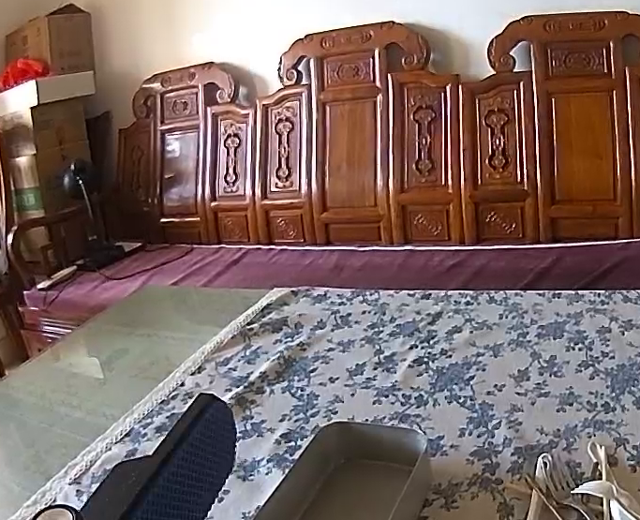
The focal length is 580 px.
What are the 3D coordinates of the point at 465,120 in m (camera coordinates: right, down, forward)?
(0.414, -0.409, 1.610)

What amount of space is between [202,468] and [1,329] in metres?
2.21

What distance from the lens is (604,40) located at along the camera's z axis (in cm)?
138.0

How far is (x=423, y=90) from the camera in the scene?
1660mm

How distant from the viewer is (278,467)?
63.7 cm

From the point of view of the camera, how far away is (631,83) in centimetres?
136.4

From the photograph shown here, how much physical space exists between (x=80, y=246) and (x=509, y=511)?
1945 millimetres

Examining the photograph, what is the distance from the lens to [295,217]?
1.91 metres

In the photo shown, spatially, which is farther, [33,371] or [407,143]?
[407,143]

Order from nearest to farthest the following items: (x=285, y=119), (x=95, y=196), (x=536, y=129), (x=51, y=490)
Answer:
(x=51, y=490), (x=536, y=129), (x=285, y=119), (x=95, y=196)

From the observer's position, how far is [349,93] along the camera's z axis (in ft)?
5.82

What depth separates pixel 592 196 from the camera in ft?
4.78

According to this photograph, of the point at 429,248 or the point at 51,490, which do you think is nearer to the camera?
the point at 51,490

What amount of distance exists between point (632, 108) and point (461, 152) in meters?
0.51

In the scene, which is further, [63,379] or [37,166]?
[37,166]

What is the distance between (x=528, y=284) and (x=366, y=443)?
786 mm

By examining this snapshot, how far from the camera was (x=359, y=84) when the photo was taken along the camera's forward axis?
1.75 meters

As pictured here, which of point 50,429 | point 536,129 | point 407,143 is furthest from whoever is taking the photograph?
point 407,143

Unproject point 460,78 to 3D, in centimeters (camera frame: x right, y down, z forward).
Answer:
(40.0, -53.9, 161.0)

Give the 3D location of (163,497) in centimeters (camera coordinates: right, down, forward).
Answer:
(-3.0, 4.1, 9.4)

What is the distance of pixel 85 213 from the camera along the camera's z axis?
2.08 m

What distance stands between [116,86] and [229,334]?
170.3 cm
